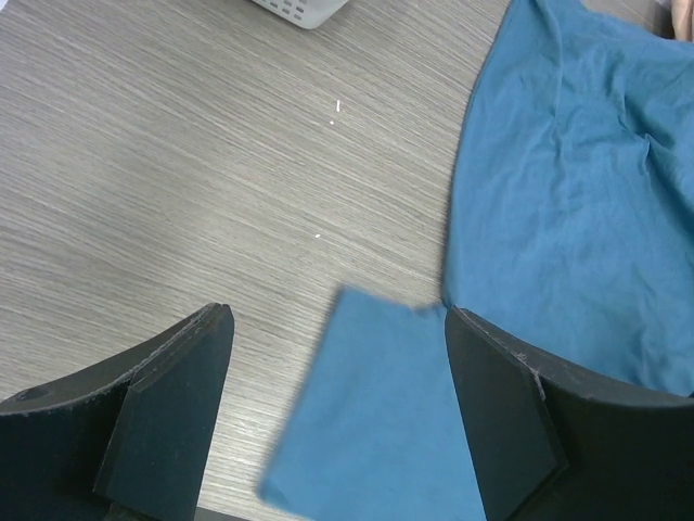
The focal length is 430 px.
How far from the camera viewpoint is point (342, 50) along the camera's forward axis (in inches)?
15.02

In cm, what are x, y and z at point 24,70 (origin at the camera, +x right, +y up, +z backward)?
(-22.7, 13.5, -29.5)

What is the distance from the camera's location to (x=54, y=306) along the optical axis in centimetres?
28.3

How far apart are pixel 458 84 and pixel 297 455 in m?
0.368

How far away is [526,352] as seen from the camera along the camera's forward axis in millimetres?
99

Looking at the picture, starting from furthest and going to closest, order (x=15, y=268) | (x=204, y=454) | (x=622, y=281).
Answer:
(x=622, y=281)
(x=15, y=268)
(x=204, y=454)

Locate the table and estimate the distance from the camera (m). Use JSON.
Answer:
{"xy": [164, 163], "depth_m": 0.318}

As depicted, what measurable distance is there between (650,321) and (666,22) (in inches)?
15.25

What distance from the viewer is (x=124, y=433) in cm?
7.6

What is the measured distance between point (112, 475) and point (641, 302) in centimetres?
52.8

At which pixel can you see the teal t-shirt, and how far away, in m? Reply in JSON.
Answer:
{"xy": [564, 195], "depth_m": 0.444}

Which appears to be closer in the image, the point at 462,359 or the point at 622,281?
the point at 462,359

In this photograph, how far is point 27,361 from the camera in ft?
0.899

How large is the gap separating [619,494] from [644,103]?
1.788 ft

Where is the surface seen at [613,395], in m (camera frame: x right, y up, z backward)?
(0.045, -0.022, -0.071)

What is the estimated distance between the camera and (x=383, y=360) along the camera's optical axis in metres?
0.355

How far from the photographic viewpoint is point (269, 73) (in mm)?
356

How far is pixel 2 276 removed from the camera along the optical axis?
0.904 ft

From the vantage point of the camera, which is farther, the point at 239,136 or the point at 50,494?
the point at 239,136
